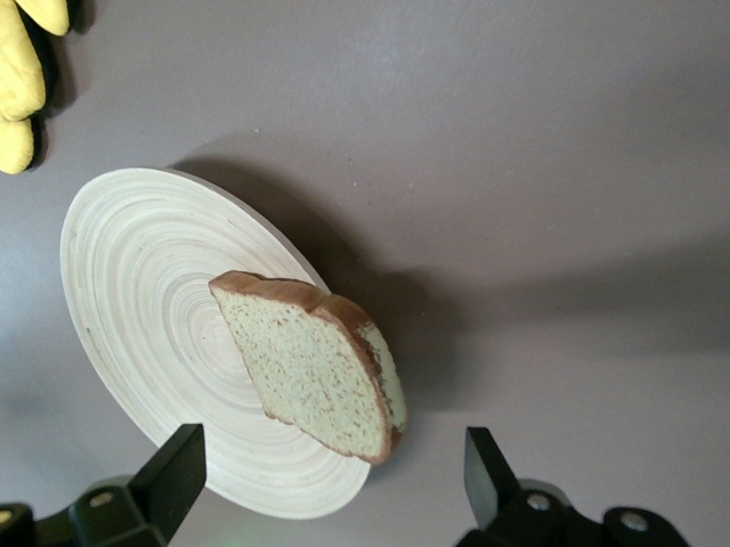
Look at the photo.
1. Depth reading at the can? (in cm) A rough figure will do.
I'd need a view that shows the can, and this one doesn't.
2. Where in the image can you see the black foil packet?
No black foil packet in view, so I can't say.
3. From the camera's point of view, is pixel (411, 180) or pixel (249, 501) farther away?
That's pixel (249, 501).
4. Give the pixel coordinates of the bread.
(314, 365)
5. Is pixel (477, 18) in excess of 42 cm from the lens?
no
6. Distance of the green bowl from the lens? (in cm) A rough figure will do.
I don't see any green bowl in this image.
